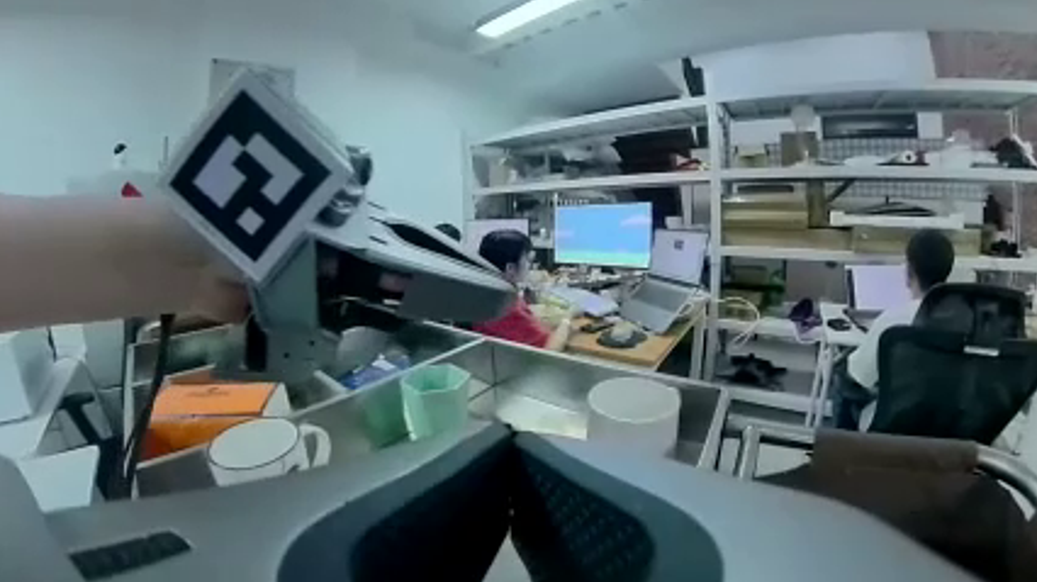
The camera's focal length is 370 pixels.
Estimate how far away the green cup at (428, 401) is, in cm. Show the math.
Real size ≈ 6.9 cm
Endpoints: (400, 401), (468, 401)
Size in the image = 468 - 400 = 68 px
Distance from the camera = focal length × real size / size in the image = 370 × 6.9 / 68 = 37.5 cm
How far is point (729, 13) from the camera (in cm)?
210.7
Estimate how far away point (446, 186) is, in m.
3.03
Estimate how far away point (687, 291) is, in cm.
143.4
